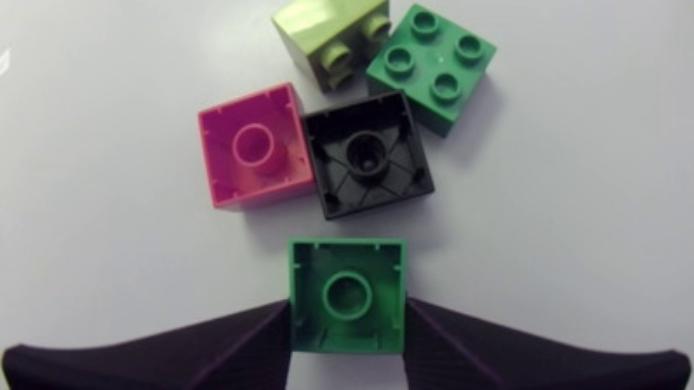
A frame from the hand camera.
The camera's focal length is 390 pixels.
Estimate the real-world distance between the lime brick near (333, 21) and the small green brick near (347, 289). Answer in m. 0.077 metres.
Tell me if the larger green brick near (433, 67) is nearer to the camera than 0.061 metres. Nope.
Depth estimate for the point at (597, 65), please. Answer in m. 0.129 metres.
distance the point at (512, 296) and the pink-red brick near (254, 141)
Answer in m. 0.099 metres.
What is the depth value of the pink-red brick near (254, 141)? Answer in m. 0.121 metres.
